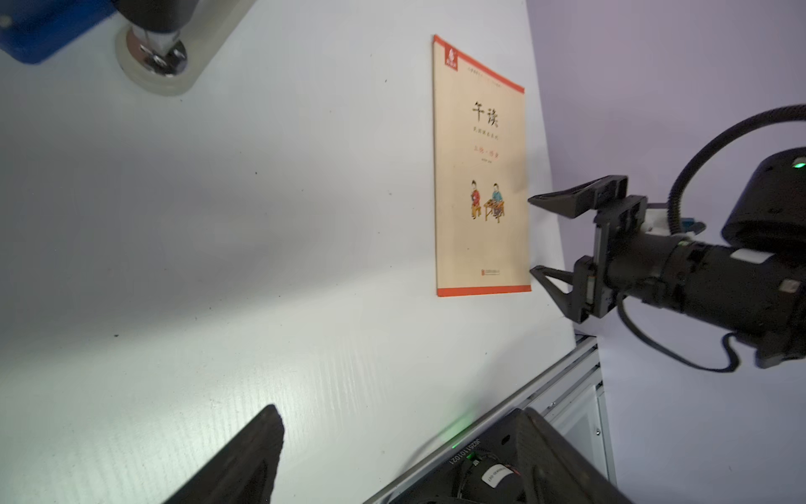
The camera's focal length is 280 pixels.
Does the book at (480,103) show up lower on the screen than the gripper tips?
No.
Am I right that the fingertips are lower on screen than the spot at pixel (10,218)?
Yes.
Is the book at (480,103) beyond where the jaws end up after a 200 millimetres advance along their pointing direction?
yes
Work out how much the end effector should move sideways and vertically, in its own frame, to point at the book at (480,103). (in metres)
0.100 metres right / 0.090 metres up.
